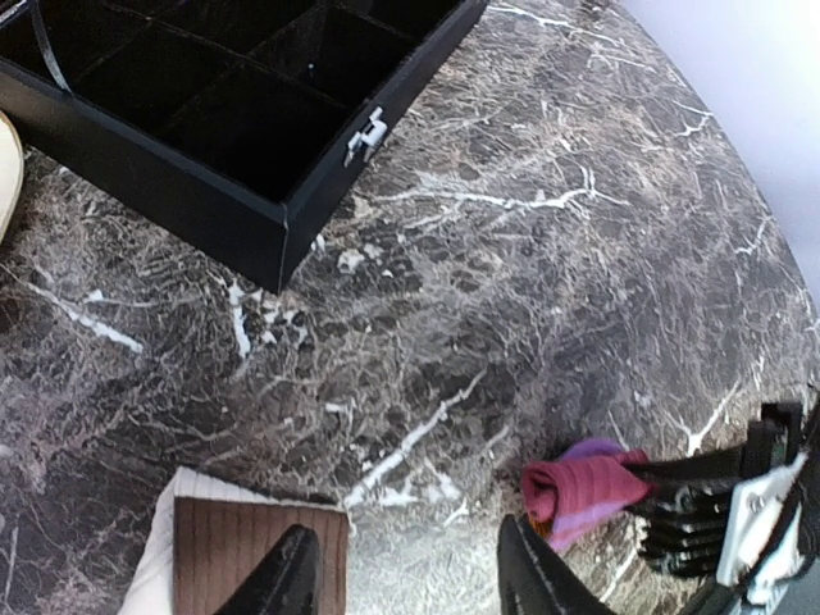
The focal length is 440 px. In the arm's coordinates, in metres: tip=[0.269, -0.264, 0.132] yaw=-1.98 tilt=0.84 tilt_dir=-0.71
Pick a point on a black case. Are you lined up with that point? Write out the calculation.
Black case: at (228, 118)
Going straight down, the gripper lands at: (330, 503)
Error right in the picture ≈ -0.073 m
Error up in the picture ≈ 0.196 m
Picture right, in the arm's axes = (cos(yaw), sin(yaw)) = (cos(-1.98), sin(-1.98)) = (-0.398, -0.917)
Picture up, in the arm's axes = (-sin(yaw), cos(yaw)) = (0.917, -0.398)
Move = error right × picture right + error up × picture up = -0.073 × (-0.398, -0.917) + 0.196 × (0.917, -0.398) = (0.209, -0.011) m
Goal = tip + move = (0.269, -0.264) + (0.209, -0.011) = (0.478, -0.275) m
Length of the move = √(0.209² + (-0.011)²) = 0.209 m
Lined up (within 0.02 m)? 0.209 ≥ 0.02, so no
